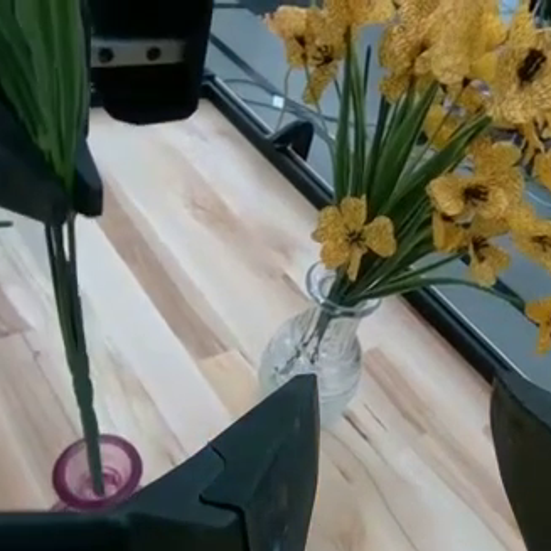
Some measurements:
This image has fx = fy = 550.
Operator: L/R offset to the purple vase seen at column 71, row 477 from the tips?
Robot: Something like 13.9 centimeters left.
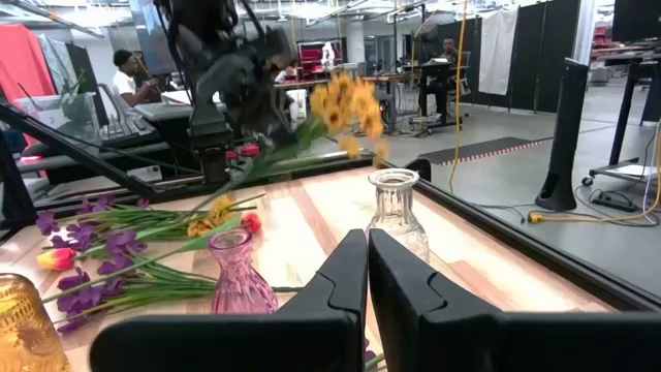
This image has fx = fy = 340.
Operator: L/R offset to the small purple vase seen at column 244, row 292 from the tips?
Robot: Something like 9.1 centimeters left.
